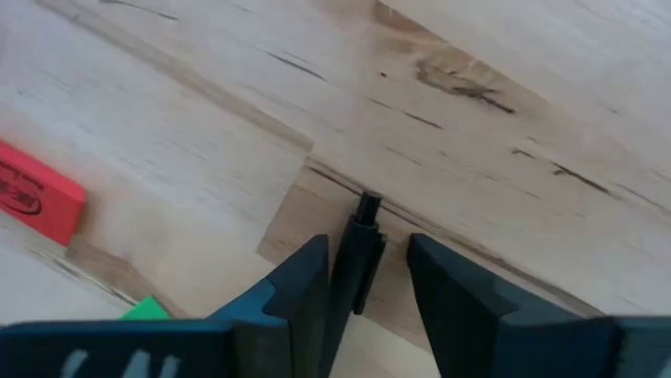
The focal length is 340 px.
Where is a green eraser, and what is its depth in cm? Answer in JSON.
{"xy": [147, 309], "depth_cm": 12.4}
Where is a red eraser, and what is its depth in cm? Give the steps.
Location: (38, 196)
Opposite edges: (19, 219), (49, 167)
Size in pixels = √((49 − 19)² + (219 − 167)²) = 60 px
Real size ≈ 2.2 cm
Depth = focal length × real size / size in pixels = 340 × 2.2 / 60 = 12.5 cm
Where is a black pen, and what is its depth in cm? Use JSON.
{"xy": [361, 252], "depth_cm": 10.6}
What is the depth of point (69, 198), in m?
0.116
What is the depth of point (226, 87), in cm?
10.5
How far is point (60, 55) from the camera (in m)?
0.109
